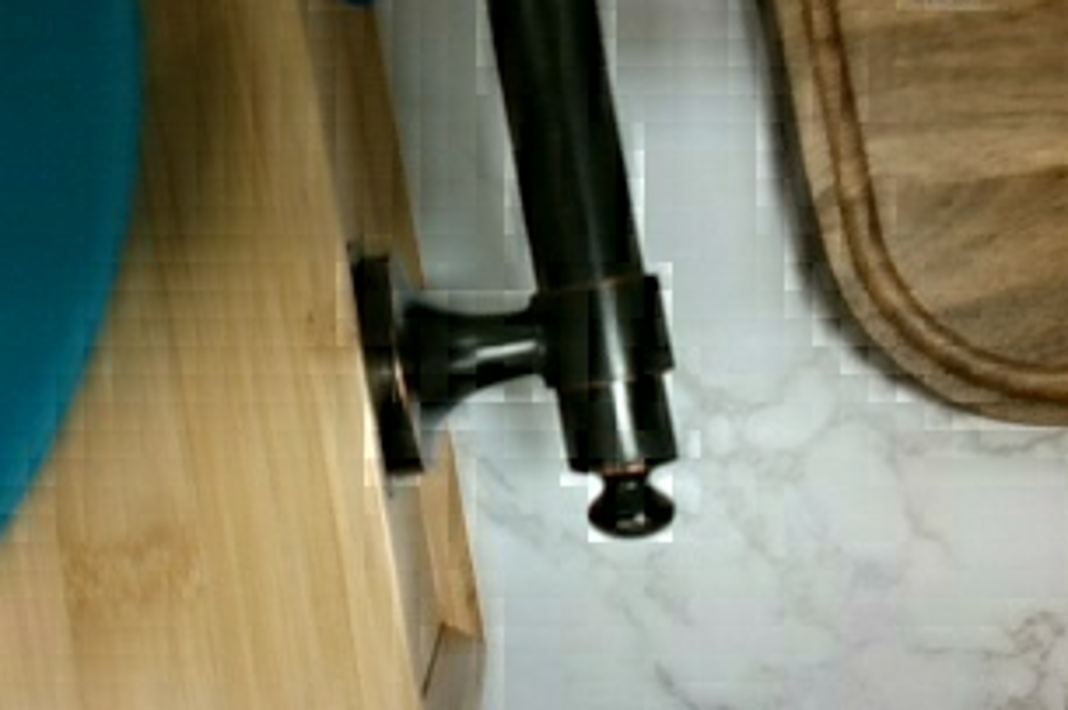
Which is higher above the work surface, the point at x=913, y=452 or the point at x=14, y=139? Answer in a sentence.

It's the point at x=14, y=139.

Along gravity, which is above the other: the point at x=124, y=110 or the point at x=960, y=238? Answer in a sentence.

The point at x=124, y=110 is higher.

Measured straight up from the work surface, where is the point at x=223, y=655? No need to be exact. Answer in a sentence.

Its height is 131 mm.

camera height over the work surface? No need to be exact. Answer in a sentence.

It's 296 mm up.

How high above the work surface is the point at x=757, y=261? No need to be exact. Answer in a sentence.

Its height is 0 mm.

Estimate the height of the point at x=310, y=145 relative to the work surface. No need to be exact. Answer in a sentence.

Its height is 130 mm.

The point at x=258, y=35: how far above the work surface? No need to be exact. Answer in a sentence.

It's 130 mm up.

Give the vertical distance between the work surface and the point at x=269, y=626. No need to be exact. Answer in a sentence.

It's 131 mm up.

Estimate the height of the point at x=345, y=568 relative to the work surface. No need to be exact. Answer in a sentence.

It's 130 mm up.

